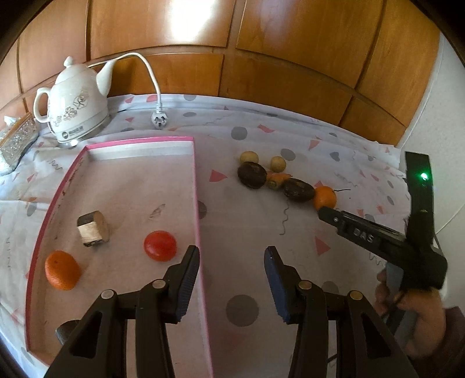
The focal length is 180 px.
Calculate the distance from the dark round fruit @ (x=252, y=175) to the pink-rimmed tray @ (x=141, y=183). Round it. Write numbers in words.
Fifteen centimetres.
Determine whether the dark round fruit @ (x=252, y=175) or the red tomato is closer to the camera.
The red tomato.
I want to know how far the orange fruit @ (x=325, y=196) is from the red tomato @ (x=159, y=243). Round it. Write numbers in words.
Twenty-two centimetres.
